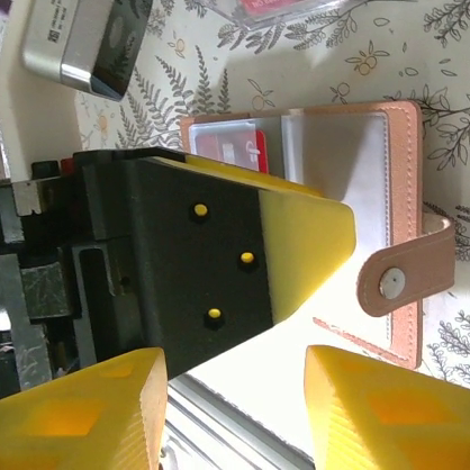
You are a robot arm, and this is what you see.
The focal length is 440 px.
I need the approach-axis distance from the fingertips to the red credit card near (229, 145). Measure in m. 0.152 metres
